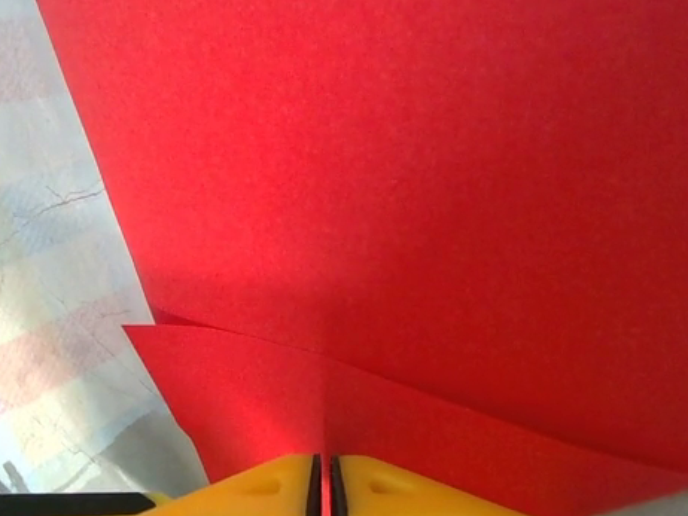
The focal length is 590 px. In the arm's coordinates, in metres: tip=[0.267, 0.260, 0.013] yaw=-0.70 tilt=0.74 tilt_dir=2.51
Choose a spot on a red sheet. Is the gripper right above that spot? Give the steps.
Red sheet: at (447, 150)
Spot straight below the gripper: (342, 468)
Gap right in the picture ≈ 0.015 m
Gap up in the picture ≈ 0.057 m
Picture right, in the arm's axes = (cos(yaw), sin(yaw)) = (cos(-0.70), sin(-0.70)) = (0.765, -0.644)
Picture up, in the arm's axes = (-sin(yaw), cos(yaw)) = (0.644, 0.765)
Move = gap right × picture right + gap up × picture up = 0.015 × (0.765, -0.644) + 0.057 × (0.644, 0.765) = (0.048, 0.034) m
New position = tip + move = (0.267, 0.260) + (0.048, 0.034) = (0.315, 0.294) m
Distance to move = √(0.048² + 0.034²) = 0.059 m
Lined up (within 0.02 m)? 0.059 ≥ 0.02, so no
